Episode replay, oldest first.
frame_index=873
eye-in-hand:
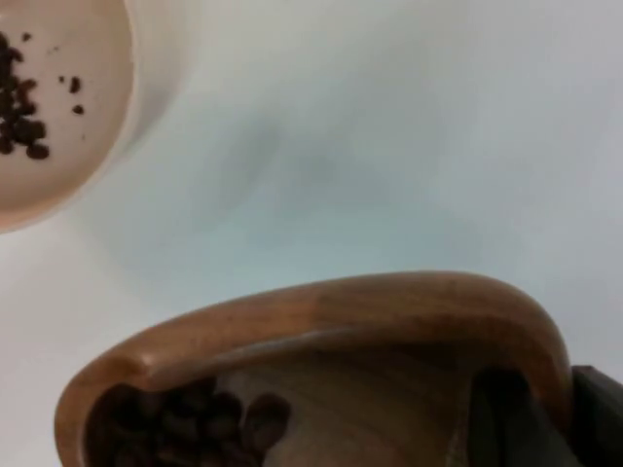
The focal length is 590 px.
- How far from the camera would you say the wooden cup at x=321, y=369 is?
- 0.127 metres
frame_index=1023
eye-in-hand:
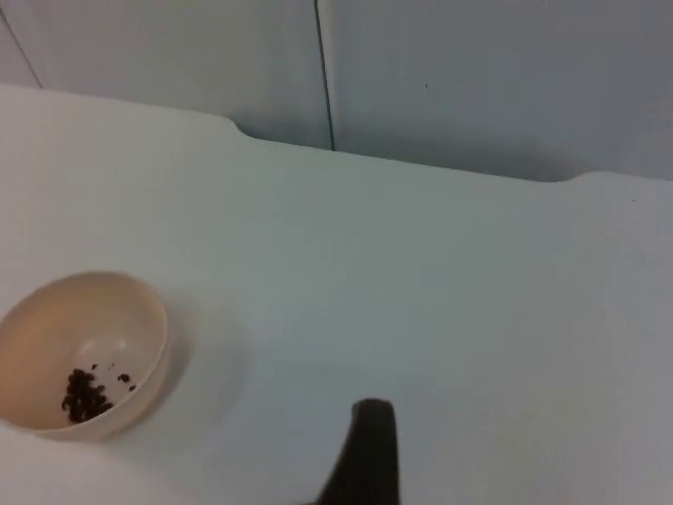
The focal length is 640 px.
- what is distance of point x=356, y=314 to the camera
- 0.577 metres
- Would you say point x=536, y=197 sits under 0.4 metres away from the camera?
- no
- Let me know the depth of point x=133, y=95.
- 0.792 metres
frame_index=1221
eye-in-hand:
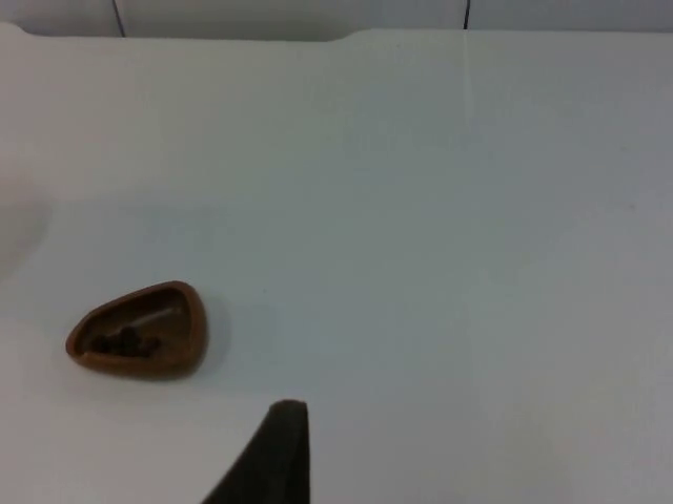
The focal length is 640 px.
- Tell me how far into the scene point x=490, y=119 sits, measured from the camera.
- 0.618 metres
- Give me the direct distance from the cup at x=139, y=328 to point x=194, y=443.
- 0.097 metres
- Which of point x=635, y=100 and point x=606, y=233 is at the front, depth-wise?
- point x=606, y=233
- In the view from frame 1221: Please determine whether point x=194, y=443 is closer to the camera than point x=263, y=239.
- yes
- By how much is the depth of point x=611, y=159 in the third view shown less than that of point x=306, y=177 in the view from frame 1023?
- 0.126 metres
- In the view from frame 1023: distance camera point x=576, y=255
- 0.596 metres
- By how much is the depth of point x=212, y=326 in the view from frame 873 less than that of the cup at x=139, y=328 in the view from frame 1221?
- 0.352 metres
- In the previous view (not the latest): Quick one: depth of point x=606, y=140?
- 0.624 metres
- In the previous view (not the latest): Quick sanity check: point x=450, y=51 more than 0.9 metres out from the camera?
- no
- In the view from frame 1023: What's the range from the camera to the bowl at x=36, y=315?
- 0.540 metres
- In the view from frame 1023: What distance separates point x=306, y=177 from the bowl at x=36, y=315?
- 0.303 metres
